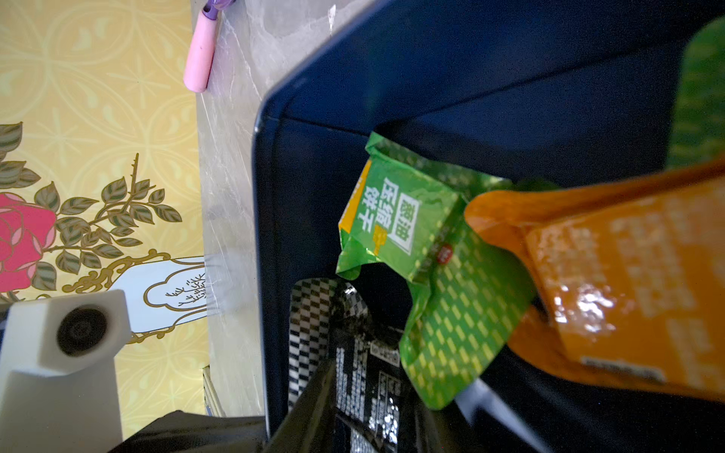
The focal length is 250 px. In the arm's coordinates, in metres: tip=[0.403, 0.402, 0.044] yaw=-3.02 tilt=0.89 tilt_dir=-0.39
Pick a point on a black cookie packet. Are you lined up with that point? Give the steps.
Black cookie packet: pixel (365, 384)
Where the gripper would land if lowered straight down: (369, 372)
Gap right in the picture ≈ 0.002 m
Gap up in the picture ≈ -0.002 m
Picture right, in the arm's axes = (cos(yaw), sin(yaw)) = (cos(-3.02), sin(-3.02)) = (-0.993, -0.121)
Picture up, in the arm's axes = (-sin(yaw), cos(yaw)) = (0.121, -0.993)
Move = gap right · picture right + gap up · picture up = 0.002 · (-0.993, -0.121) + (-0.002) · (0.121, -0.993) = (-0.002, 0.002) m
Goal = tip + move = (0.403, 0.402) + (-0.002, 0.002) = (0.401, 0.404) m
Length of the move = √((-0.002)² + 0.002²) = 0.003 m
Lined up (within 0.02 m)? 0.003 < 0.02, so yes
